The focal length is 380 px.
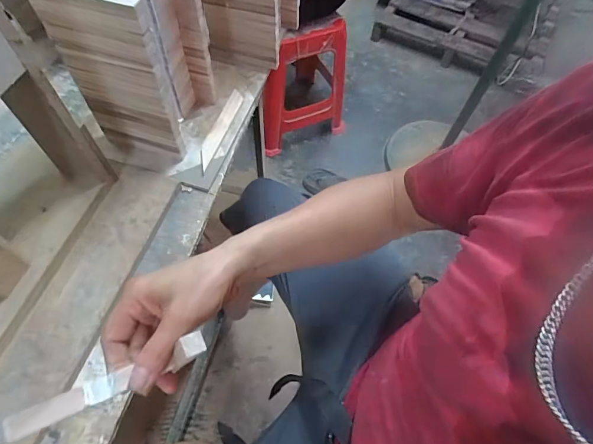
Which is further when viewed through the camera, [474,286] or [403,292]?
[403,292]

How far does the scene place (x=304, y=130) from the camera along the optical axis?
1.445 meters

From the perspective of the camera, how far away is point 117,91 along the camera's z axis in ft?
1.763

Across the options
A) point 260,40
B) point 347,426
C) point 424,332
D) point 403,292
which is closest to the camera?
point 424,332

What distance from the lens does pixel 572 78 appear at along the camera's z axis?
249mm

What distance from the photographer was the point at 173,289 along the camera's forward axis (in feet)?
1.122

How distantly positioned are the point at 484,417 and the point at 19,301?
0.536 m

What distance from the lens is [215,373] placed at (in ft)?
3.612

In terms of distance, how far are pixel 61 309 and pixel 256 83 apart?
0.519 m

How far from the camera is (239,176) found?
55.19 inches

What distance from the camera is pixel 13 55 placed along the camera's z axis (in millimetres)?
372

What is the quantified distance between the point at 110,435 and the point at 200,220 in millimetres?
303

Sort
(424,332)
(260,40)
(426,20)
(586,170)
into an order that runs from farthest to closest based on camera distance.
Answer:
(426,20), (260,40), (424,332), (586,170)

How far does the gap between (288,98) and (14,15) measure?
3.512ft

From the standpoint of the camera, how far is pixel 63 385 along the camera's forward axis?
1.540 feet

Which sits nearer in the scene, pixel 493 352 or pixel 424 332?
pixel 493 352

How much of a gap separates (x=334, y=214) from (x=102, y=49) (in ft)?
1.228

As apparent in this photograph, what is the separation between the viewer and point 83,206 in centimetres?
57.7

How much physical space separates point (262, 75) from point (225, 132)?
169 millimetres

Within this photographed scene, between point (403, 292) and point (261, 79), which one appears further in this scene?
point (261, 79)

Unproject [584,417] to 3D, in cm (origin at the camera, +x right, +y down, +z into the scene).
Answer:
(11.5, 7.7, 15.9)

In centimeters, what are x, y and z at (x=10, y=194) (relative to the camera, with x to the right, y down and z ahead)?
(-44.8, -4.4, 58.1)

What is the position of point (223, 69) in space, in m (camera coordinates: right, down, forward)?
(-0.151, -0.319, 0.755)
